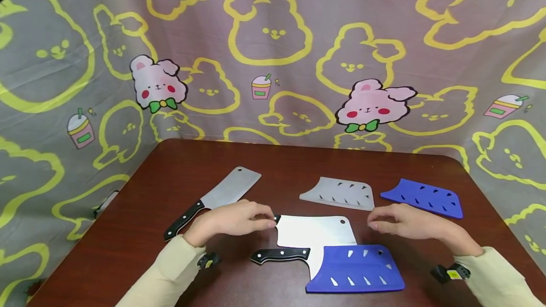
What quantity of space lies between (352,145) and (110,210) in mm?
719

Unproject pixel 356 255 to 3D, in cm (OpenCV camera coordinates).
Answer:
(17.9, 24.2, 50.2)

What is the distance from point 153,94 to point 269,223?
566mm

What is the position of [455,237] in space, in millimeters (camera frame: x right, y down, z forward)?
(298, 151, 380)

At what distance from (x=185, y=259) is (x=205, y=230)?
0.052m

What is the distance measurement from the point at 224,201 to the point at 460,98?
651 mm

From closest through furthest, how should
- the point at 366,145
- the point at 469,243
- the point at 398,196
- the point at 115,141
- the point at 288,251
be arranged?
1. the point at 469,243
2. the point at 288,251
3. the point at 115,141
4. the point at 398,196
5. the point at 366,145

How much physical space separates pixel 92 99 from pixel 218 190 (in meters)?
0.359

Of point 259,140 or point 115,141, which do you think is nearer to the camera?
point 115,141

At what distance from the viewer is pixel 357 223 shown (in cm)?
56.9

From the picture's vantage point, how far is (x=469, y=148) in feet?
2.242

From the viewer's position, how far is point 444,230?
388mm

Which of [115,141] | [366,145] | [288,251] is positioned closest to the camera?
[288,251]

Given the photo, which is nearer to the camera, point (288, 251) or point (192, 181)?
point (288, 251)

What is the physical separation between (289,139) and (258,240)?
0.376 m

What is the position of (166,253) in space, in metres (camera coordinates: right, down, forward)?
(-0.168, 0.175, 0.373)

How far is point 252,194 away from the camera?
2.091ft

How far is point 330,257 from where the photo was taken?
0.500 m

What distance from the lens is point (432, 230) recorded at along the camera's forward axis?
39.4 cm

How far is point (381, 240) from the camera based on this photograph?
53.1 centimetres

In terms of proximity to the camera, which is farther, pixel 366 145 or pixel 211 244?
pixel 366 145

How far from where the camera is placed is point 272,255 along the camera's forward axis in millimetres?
499

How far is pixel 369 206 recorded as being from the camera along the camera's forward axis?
60.0 cm
